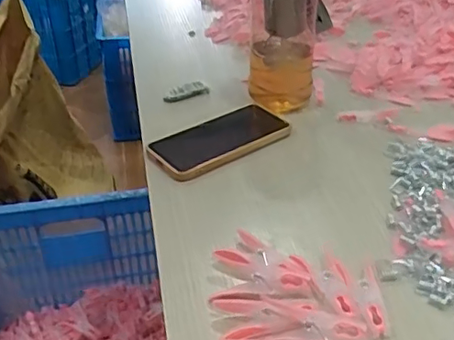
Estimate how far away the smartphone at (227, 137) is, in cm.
63.3
